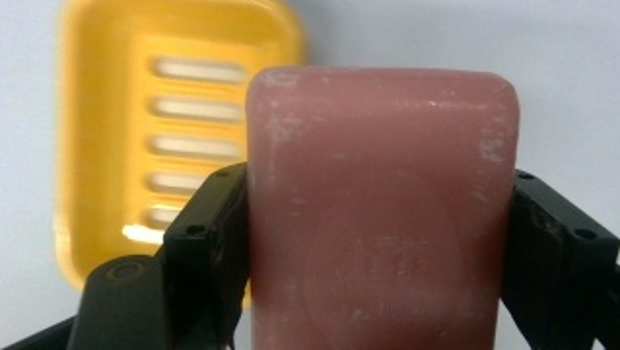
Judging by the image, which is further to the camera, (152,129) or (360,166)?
(152,129)

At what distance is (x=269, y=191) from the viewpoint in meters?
0.069

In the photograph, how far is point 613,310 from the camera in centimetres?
6.2

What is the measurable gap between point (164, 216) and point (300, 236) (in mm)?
143

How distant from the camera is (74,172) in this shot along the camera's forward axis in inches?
6.84

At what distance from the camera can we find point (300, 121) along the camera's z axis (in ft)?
0.214

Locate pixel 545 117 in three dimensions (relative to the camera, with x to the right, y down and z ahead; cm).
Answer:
(11.4, -2.8, 20.0)

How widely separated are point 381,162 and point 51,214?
0.653ft

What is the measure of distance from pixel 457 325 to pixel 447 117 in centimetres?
3.7

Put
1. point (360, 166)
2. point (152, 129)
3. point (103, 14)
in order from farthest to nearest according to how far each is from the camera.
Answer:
point (152, 129) → point (103, 14) → point (360, 166)

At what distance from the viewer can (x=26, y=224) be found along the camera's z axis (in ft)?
0.689

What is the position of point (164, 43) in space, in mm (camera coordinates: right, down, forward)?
(-63, -57, 184)

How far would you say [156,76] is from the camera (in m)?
0.188

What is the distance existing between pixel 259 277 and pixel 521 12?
0.186 metres

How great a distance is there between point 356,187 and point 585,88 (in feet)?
0.613

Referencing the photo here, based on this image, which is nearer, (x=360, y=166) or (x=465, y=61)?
(x=360, y=166)

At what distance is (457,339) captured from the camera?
0.074m

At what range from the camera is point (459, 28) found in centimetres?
19.4

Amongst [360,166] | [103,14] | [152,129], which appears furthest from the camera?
[152,129]

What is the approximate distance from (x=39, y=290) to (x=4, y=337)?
3.2cm

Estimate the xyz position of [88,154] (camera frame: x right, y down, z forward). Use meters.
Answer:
(-0.091, -0.008, 0.177)

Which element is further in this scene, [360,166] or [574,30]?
[574,30]

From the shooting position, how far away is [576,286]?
6.3 centimetres
